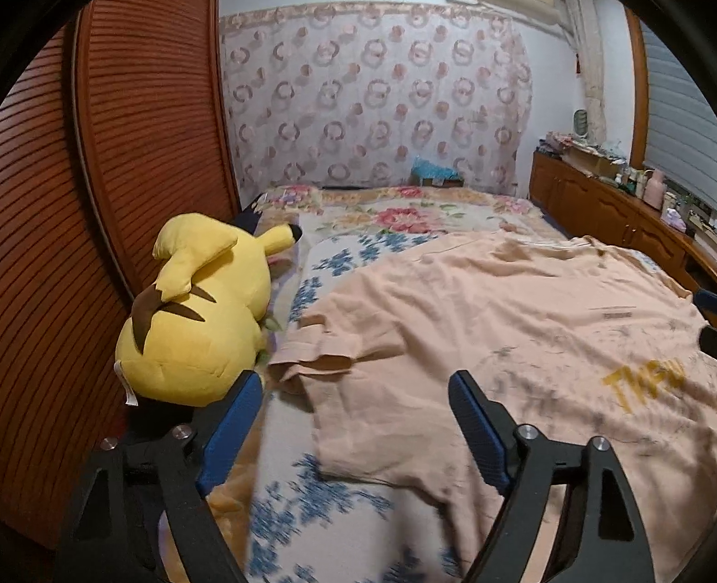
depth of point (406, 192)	128.5 cm
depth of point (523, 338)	20.5 cm
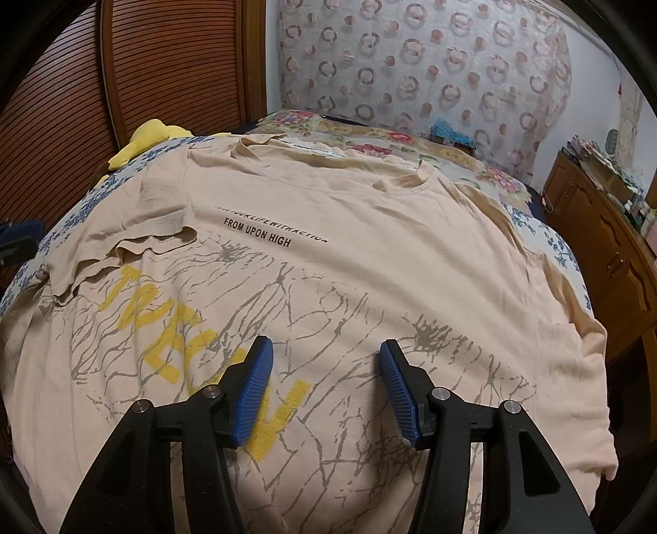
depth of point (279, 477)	8.4 cm
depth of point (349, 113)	164.4 cm
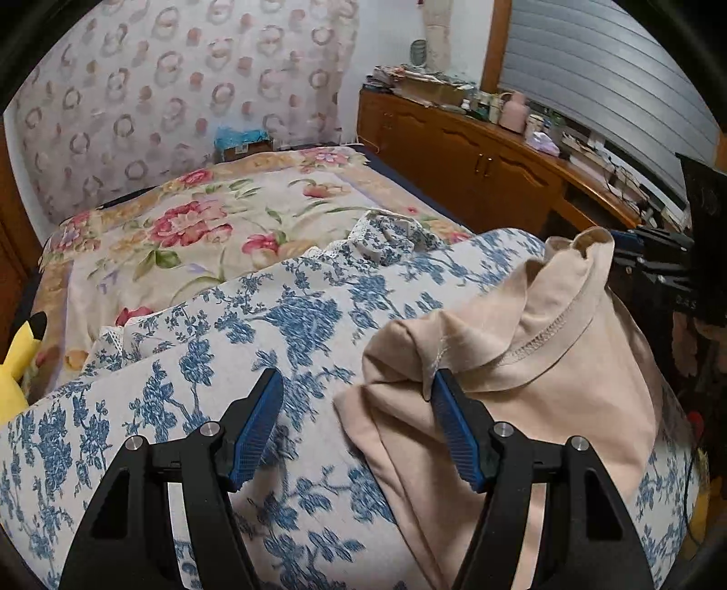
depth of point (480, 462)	6.1 cm
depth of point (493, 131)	99.5 cm
